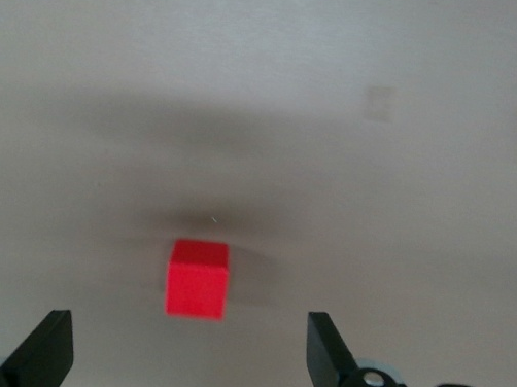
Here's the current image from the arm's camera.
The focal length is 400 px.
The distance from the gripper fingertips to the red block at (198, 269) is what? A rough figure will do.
6 inches

